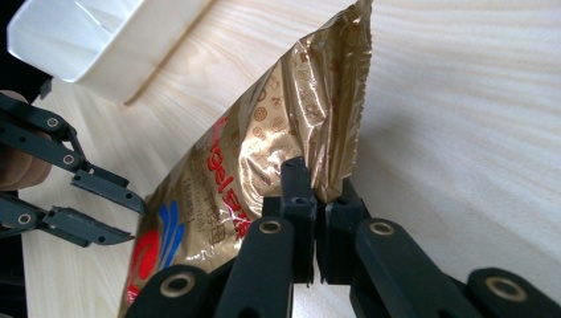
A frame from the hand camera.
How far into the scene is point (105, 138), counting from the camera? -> 11.6 in.
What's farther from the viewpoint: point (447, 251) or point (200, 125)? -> Point (200, 125).
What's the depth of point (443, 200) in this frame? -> 4.6 in.
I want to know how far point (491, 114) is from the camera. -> 4.8 in.
